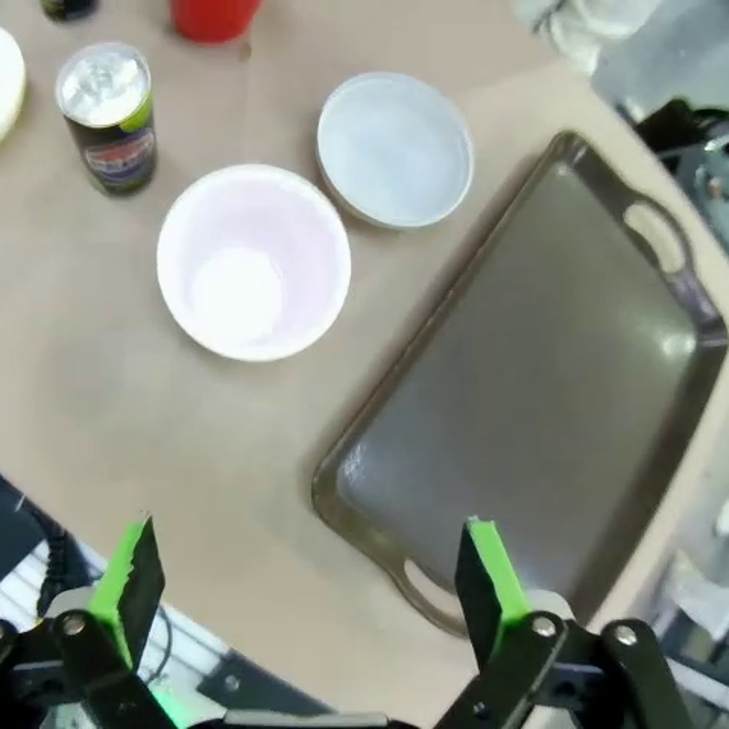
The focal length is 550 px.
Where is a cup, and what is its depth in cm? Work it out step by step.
Location: (254, 260)
Edges: (253, 164), (253, 359)
Apparent size = 359 − 164 = 195 px
Physical size ≈ 12.7 cm
Depth = focal length × physical size ÷ apparent size = 550 × 12.7 ÷ 195 = 35.8 cm
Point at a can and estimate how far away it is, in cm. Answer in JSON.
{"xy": [110, 117], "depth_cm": 25.0}
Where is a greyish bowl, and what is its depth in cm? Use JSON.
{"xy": [394, 148], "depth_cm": 39.8}
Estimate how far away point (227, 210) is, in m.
0.355
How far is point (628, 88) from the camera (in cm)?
130.8
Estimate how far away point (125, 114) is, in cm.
25.2
